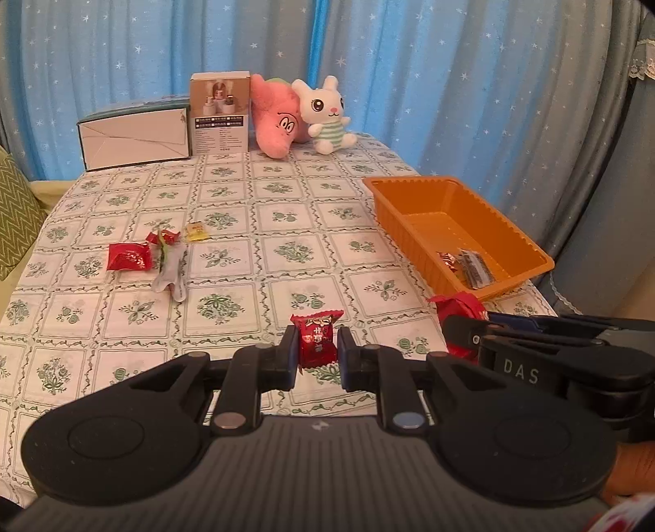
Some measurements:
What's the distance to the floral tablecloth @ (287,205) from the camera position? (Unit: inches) Around 19.9 in.
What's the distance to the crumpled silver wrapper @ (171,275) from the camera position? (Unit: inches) Around 13.1 in.
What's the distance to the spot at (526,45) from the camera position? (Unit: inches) Around 26.2 in.
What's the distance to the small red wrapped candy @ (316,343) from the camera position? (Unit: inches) Around 5.5 in.
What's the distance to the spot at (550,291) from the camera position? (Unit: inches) Around 41.8 in.
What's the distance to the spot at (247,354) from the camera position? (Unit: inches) Around 3.6 in.
